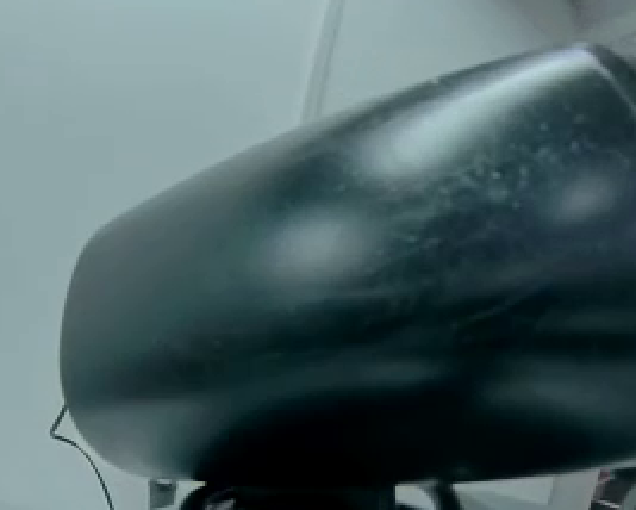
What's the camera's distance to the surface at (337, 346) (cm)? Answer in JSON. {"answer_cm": 4.9}
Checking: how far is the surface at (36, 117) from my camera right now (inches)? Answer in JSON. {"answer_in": 16.9}
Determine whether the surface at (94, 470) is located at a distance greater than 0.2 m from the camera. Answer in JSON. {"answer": true}
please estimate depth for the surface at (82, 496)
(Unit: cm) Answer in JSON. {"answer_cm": 38.3}
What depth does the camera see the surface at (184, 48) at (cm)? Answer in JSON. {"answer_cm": 52.7}
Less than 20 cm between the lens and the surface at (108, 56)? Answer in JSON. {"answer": false}
